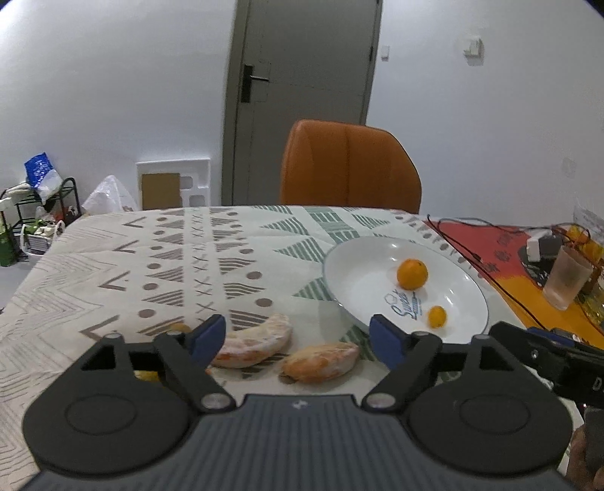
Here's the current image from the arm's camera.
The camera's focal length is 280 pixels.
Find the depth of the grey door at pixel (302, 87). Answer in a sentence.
The grey door at pixel (302, 87) lies at roughly 147.6 cm from the camera.
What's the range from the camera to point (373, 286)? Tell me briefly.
Looking through the camera, point (373, 286) is about 34.4 cm away.
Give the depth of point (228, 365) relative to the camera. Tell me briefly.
The camera depth at point (228, 365) is 21.9 cm.
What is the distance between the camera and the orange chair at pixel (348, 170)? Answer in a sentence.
As far as I can tell, the orange chair at pixel (348, 170) is 82.6 cm from the camera.
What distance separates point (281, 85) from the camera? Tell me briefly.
The distance from the camera to point (281, 85) is 144.2 cm.
